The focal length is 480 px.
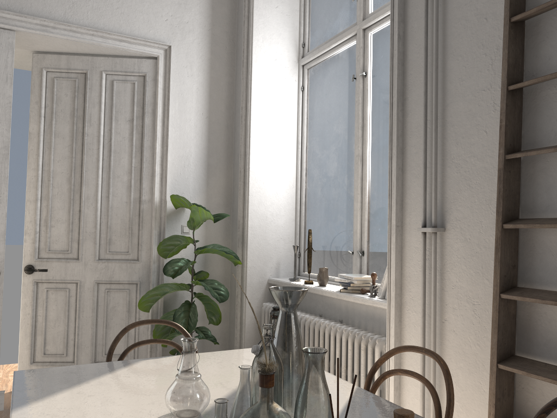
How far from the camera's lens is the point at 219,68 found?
4.39m

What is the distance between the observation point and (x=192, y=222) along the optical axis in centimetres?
384

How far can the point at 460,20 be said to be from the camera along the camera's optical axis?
83.9 inches

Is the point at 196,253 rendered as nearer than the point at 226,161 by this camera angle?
Yes

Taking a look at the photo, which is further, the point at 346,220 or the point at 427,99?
the point at 346,220

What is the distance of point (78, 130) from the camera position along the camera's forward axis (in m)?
4.09

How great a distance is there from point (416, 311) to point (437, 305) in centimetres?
13

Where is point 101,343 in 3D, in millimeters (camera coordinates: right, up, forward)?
(-1478, -1089, 4027)

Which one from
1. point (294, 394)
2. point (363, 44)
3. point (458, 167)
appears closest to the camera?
point (294, 394)

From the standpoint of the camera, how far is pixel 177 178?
4.18 meters

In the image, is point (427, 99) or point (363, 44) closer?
point (427, 99)

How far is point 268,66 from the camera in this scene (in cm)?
422

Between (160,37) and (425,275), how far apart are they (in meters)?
3.14

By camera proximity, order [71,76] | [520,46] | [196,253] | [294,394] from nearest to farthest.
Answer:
1. [294,394]
2. [520,46]
3. [196,253]
4. [71,76]

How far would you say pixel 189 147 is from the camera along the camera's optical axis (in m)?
4.24

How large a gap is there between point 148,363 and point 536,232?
1.59m

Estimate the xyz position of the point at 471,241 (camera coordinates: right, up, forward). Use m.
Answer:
(0.81, -0.12, 2.03)

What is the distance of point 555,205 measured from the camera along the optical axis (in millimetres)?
1714

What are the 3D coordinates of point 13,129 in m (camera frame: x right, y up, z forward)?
(-21.40, 6.74, 39.01)

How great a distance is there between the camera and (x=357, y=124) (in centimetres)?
354

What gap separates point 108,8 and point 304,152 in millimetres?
2007

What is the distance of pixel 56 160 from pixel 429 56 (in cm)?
315

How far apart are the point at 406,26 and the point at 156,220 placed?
101 inches
